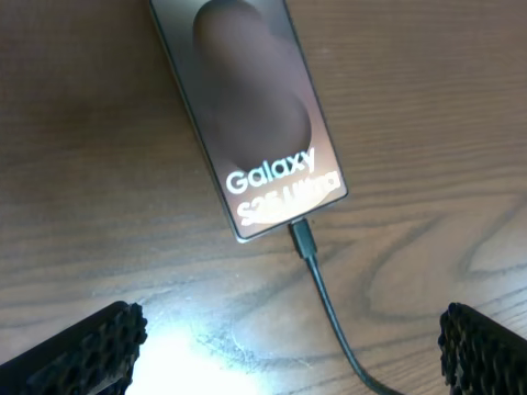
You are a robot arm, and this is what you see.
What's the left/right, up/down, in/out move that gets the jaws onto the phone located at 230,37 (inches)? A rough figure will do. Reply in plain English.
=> 1 in to the left, 3 in up and 6 in forward to get there.
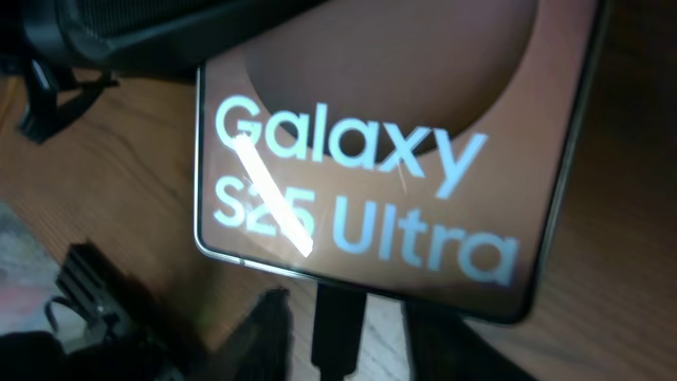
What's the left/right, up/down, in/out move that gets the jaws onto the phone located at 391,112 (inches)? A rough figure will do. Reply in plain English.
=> 0 in to the right, 2 in up and 0 in back to get there.
